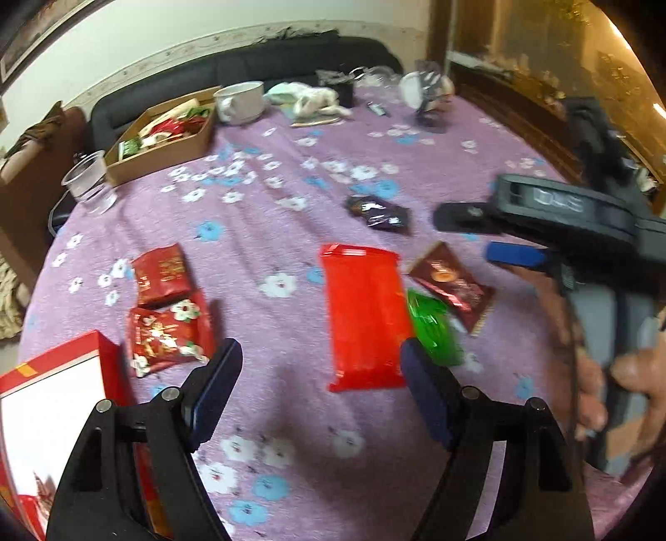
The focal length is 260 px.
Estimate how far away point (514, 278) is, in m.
0.19
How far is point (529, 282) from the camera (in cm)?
18.1
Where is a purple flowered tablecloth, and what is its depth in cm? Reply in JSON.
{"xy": [267, 233], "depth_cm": 21.6}
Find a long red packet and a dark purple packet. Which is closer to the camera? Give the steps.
Long red packet: at (362, 316), depth ≈ 16.0 cm
Dark purple packet: at (379, 205), depth ≈ 21.6 cm
Compare the depths: 16.0 < 21.6
Answer: long red packet
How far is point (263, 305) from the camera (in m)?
0.18
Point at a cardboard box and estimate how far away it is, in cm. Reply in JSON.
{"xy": [167, 137], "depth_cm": 34.8}
